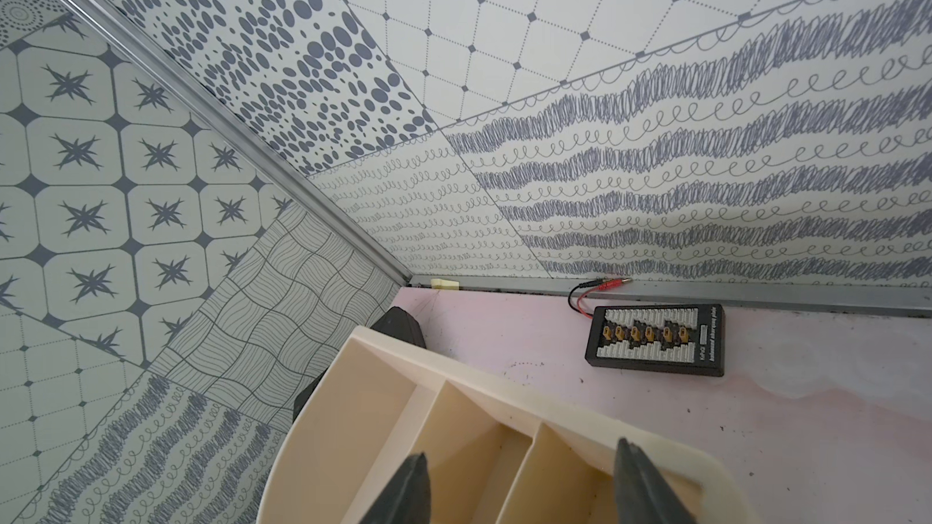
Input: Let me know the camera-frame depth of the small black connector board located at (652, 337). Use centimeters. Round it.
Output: 42 cm, roughly.
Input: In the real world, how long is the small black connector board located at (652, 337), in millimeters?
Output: Approximately 140 mm.
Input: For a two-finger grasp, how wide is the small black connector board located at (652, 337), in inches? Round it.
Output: About 3 in across.
